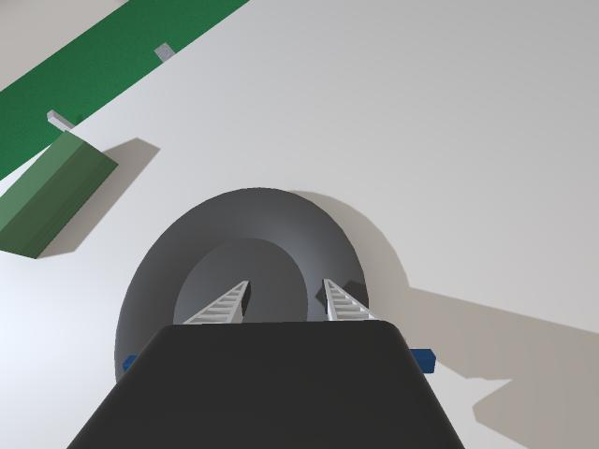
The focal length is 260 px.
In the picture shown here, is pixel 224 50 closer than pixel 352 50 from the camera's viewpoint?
No

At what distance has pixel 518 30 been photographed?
9.78 inches

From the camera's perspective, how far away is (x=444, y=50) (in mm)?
264

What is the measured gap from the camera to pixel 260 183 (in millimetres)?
258

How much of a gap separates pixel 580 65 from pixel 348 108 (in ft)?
0.62

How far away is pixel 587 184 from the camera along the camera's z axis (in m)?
0.18

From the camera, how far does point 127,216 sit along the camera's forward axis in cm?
29.2

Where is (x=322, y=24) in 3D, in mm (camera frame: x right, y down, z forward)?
(30, -260, 339)

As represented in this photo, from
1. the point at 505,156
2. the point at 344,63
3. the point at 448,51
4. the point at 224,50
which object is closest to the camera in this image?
the point at 505,156

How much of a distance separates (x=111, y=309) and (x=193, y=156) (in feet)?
0.58

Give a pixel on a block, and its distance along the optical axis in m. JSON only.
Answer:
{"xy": [51, 195], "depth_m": 0.292}

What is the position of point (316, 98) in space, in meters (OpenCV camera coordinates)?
(0.019, -0.138, 0.286)

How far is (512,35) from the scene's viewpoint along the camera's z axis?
0.25 m

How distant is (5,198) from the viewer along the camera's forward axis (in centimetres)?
29.3

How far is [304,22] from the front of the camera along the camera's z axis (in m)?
0.35

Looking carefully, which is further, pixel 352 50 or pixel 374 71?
pixel 352 50

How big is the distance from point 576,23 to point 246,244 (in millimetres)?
355

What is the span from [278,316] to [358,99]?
224 millimetres
